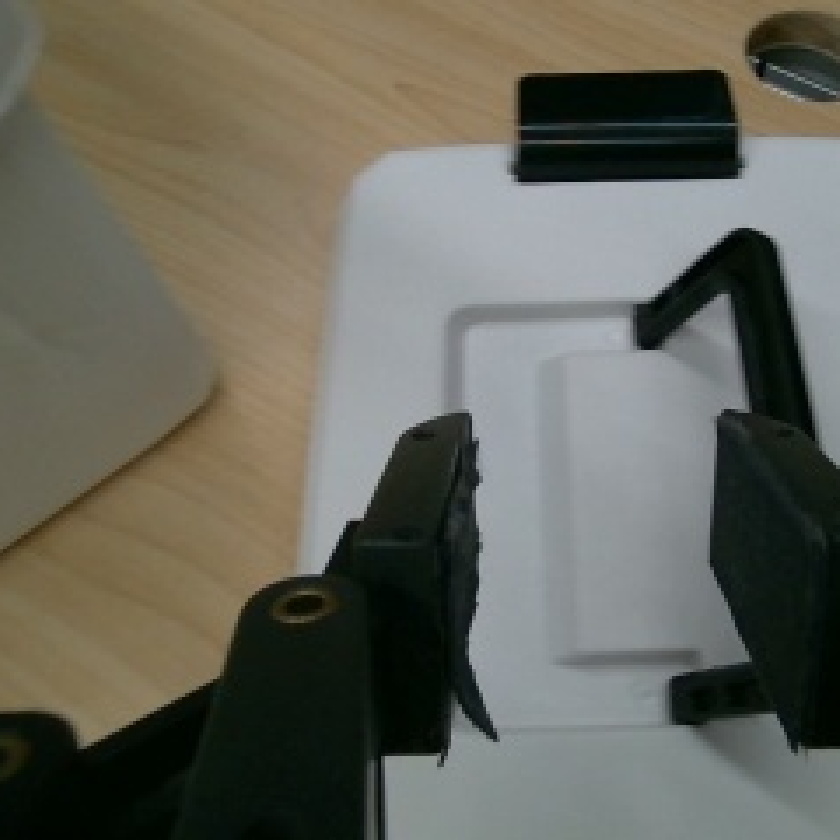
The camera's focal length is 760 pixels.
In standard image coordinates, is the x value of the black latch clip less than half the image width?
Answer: no
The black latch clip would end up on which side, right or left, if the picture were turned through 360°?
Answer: right
